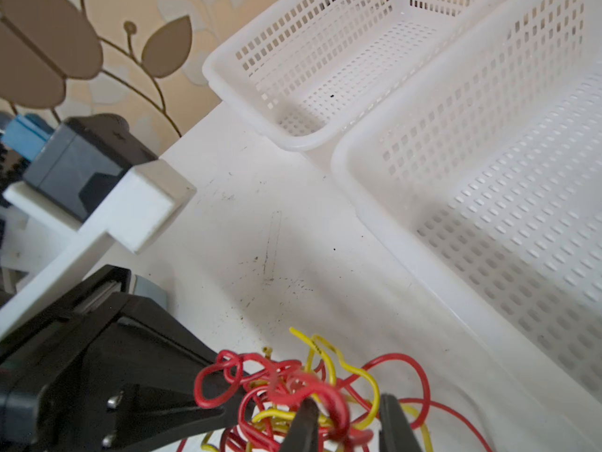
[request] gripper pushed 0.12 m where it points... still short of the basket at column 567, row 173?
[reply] Yes.
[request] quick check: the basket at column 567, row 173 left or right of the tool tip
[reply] Right.
